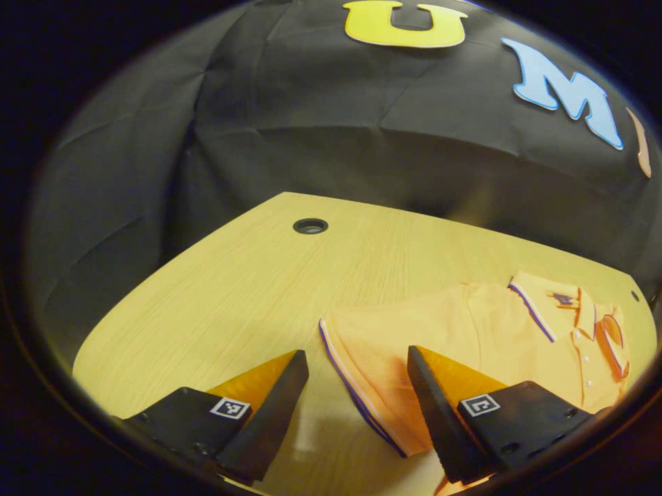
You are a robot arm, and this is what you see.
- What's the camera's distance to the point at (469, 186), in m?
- 0.39 metres.
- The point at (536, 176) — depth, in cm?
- 30 centimetres.
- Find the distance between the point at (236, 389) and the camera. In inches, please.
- 3 inches.
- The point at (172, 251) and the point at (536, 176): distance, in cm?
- 113 centimetres.
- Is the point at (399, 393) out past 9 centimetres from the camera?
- Yes.
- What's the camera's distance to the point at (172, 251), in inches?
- 27 inches.
